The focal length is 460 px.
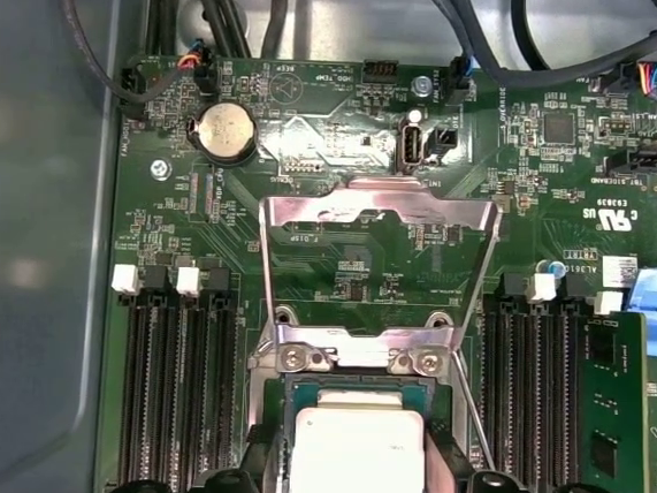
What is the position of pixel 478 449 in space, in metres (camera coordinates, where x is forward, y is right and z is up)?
(0.156, 0.052, -0.070)

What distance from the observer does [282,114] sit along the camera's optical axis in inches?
6.63

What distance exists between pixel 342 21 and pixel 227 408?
0.157 m

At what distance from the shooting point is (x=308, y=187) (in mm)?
166

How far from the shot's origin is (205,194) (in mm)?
165

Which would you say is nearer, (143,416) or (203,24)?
(143,416)

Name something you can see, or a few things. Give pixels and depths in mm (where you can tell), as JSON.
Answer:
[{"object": "green motherboard", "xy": [531, 168], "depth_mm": 169}, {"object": "cpu cover", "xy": [335, 214]}]

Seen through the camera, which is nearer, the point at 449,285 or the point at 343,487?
the point at 343,487

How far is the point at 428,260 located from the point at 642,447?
82 mm

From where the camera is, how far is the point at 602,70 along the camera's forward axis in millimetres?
167

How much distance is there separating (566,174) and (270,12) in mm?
134

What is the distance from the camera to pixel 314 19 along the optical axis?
0.618 feet

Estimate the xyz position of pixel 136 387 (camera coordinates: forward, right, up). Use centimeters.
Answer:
(15.4, -6.6, -4.8)

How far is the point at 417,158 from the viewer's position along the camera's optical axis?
0.512 feet

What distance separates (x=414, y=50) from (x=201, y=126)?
92 millimetres

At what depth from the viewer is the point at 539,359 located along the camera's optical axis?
158 millimetres

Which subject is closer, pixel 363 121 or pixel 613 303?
pixel 613 303

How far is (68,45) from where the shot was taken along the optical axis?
135 millimetres
